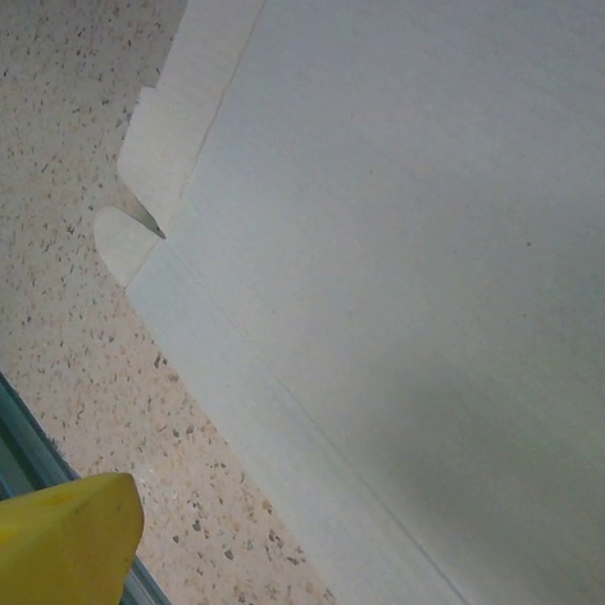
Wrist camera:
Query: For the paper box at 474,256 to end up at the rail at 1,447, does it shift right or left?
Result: left
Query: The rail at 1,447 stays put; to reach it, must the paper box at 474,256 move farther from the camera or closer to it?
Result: farther
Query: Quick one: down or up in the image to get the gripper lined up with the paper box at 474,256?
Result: up
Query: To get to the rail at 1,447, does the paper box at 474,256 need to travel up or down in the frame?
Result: down
